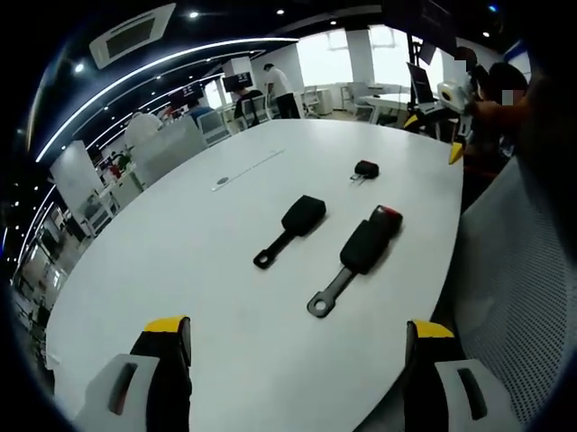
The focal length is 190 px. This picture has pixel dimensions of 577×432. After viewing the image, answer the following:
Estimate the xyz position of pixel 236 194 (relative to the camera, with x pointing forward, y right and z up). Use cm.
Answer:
(46.0, -15.3, 8.9)

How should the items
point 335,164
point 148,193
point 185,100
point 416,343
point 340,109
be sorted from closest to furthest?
point 416,343 → point 335,164 → point 148,193 → point 185,100 → point 340,109

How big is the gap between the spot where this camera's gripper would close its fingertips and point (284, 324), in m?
0.12

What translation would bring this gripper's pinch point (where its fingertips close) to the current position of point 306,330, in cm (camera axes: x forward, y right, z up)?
(9.1, 0.8, -6.2)

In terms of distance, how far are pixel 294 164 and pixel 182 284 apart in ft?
1.37

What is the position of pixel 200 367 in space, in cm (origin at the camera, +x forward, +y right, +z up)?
(18.1, -12.8, -18.3)

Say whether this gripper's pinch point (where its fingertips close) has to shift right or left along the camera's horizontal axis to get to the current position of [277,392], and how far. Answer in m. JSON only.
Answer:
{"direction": "left", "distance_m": 0.026}

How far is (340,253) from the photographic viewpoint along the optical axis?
255 mm

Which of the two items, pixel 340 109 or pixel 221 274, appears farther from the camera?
pixel 340 109

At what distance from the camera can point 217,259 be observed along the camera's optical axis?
1.031 feet

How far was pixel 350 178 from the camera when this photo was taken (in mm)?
418

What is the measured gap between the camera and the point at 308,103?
142.52 inches

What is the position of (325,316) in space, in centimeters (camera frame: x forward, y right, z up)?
(21.6, 3.4, -10.6)

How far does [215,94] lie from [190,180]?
500.9 cm

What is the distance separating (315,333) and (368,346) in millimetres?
64

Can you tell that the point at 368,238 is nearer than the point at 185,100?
Yes

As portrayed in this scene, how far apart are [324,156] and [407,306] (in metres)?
0.46

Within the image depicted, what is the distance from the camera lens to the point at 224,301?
25.4 cm

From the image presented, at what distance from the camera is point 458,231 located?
272mm

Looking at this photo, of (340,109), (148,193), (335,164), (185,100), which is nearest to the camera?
(335,164)

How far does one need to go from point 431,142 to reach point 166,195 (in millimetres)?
1017

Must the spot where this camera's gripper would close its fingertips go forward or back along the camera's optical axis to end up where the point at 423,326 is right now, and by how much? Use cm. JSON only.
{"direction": "back", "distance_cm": 3.4}

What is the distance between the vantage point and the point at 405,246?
26.2cm

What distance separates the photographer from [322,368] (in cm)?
17.0

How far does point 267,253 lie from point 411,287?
0.719 ft

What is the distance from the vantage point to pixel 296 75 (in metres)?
3.69

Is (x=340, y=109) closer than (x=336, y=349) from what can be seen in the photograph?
No
